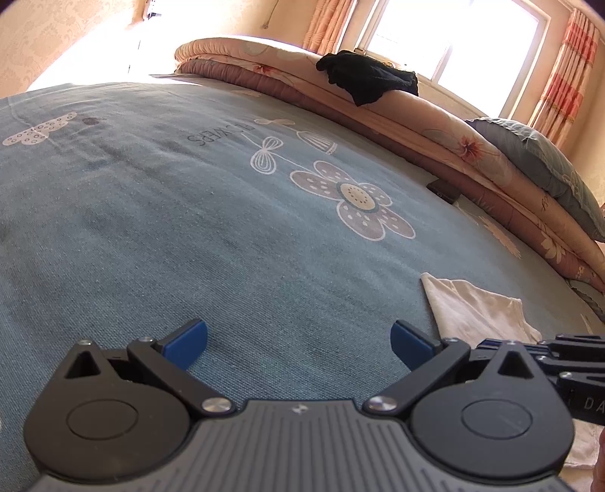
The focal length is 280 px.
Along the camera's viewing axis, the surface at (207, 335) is 0.148 meters out.
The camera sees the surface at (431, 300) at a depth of 0.238 meters.
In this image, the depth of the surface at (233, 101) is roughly 0.555 meters.
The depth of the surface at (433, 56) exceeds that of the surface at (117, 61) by 0.849 meters.
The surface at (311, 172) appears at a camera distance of 0.374 meters.
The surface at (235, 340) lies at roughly 0.152 meters from the camera.
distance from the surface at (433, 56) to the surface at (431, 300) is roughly 2.509 meters
